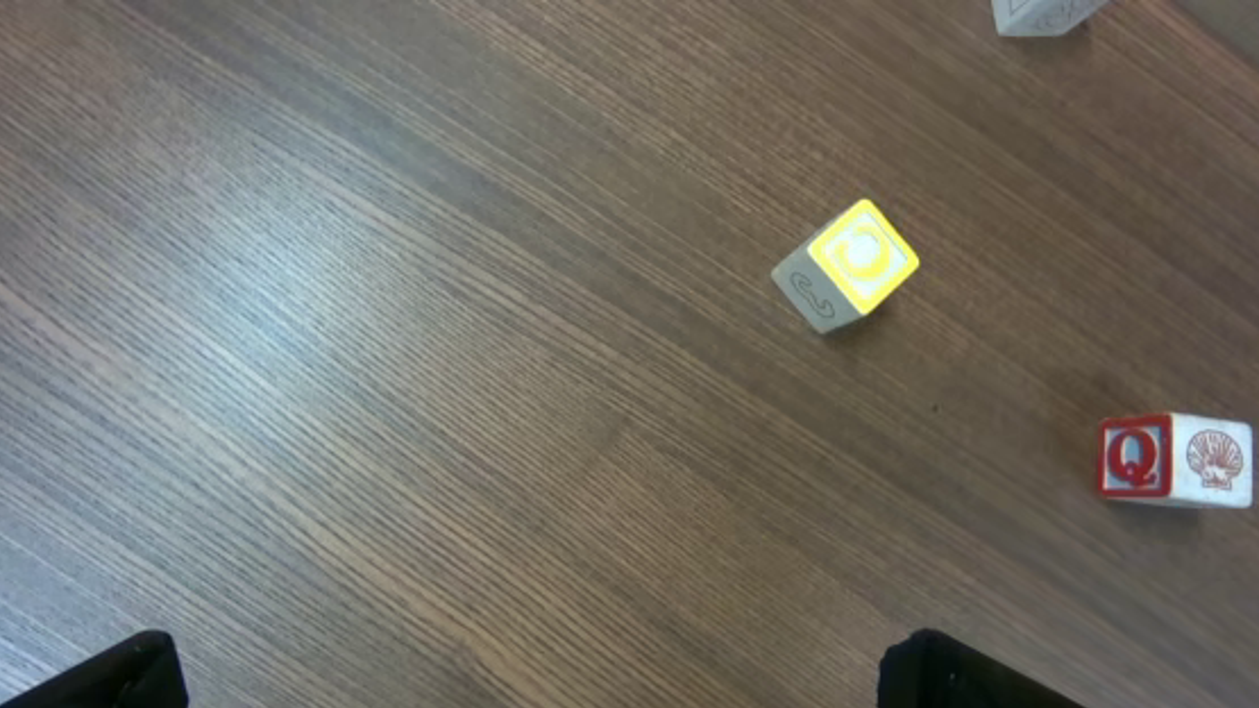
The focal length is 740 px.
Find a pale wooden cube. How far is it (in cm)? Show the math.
Position in the image: (1176, 457)
Endpoints: (1176, 414), (1176, 504)
Apparent span = 504 - 414 = 90 px
True span: about 3.1 cm
Distance from the camera = focal length * true span / apparent span = 740 * 3.1 / 90 = 25.5 cm
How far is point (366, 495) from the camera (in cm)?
24.7
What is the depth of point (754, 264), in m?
0.273
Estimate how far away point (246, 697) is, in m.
0.235
